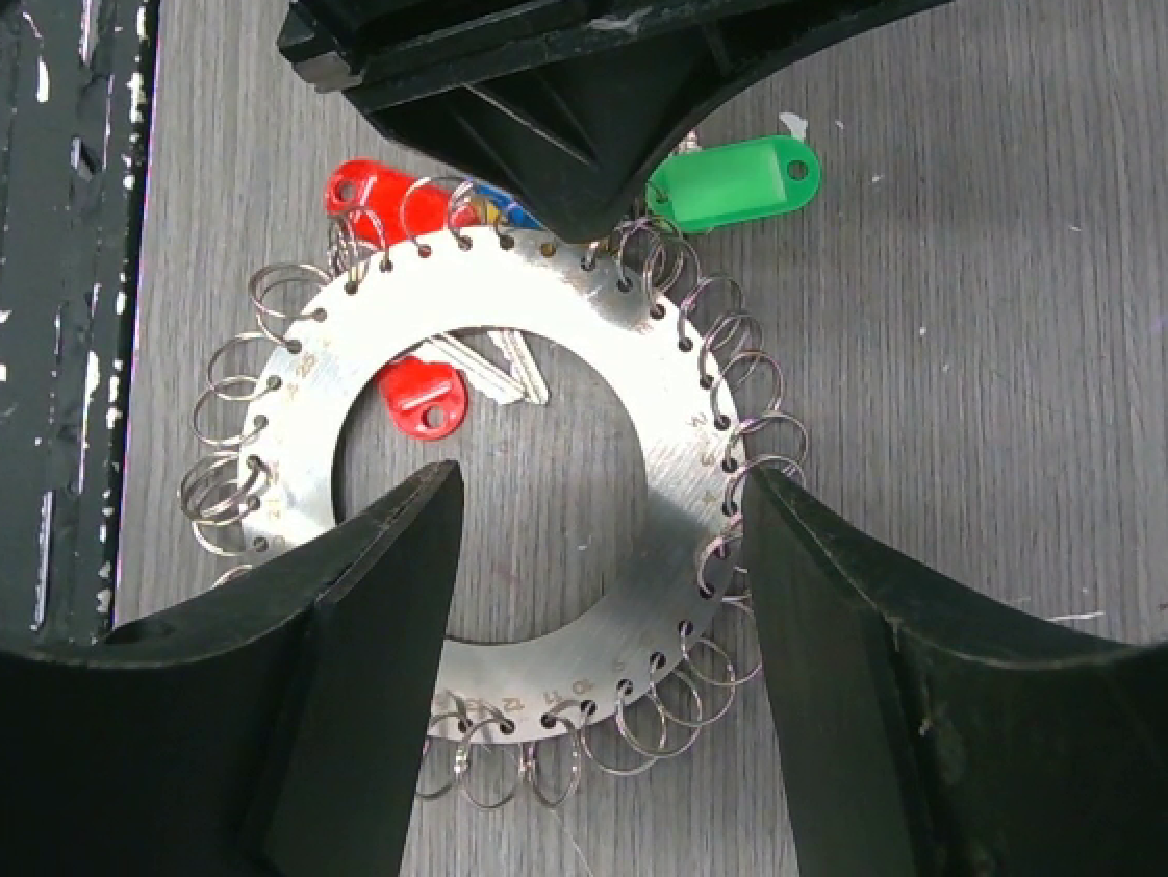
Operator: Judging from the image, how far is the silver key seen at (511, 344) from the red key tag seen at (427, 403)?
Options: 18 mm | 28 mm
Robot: 28 mm
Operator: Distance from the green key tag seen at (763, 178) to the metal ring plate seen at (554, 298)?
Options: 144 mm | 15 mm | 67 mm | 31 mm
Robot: 67 mm
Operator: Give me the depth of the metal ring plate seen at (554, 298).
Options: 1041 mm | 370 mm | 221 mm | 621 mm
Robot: 221 mm
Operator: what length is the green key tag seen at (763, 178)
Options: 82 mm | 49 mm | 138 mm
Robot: 49 mm
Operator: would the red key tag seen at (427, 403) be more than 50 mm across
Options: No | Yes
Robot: No
